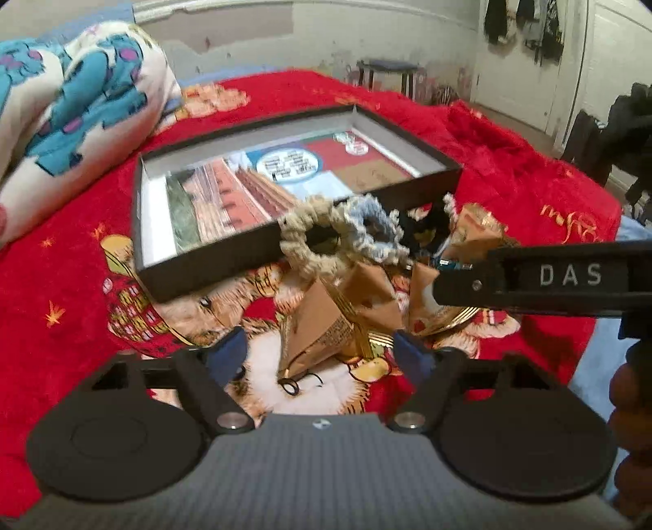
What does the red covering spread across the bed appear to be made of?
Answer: It appears to be made of a soft, plush fabric.
In this picture, how far from the camera is the point at (164, 162)? Tell me briefly.
Answer: 335 mm, roughly.
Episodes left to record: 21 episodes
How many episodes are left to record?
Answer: There are 21 episodes left to record.
Which one is closer up, the point at (290, 54) or the point at (353, 82)? Answer in a sentence.
Answer: The point at (290, 54) is nearer.
Note to self: check how much farther the box at (285, 183) is from the camera than the packet at (326, 330). Tell me briefly.
Answer: by 153 mm
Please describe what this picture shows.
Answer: The picture shows a gripper in front of a red patterned blanket, on which lie a shallow dark-sided box holding printed papers, several shiny brown wrapped packets and ruffled fabric hair ties, with a stool and a white door in the background.
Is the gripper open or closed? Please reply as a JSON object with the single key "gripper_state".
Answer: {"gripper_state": "open"}
